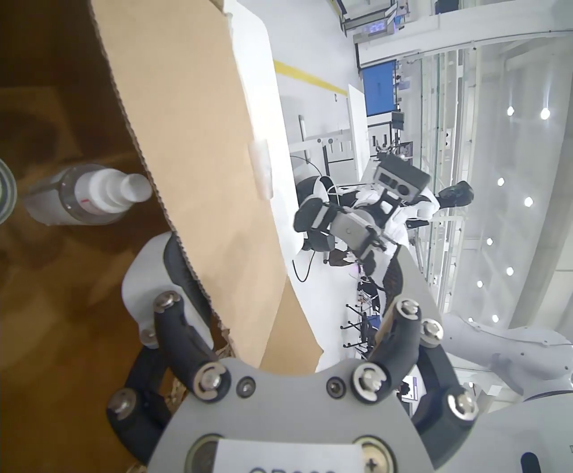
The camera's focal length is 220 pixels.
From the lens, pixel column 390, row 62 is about 479.5 cm away.
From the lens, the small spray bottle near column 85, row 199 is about 11.8 cm away.
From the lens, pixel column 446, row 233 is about 554.8 cm away.
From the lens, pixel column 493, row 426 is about 29.4 cm away.
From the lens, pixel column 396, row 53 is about 445.5 cm away.
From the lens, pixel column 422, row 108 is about 538.4 cm away.
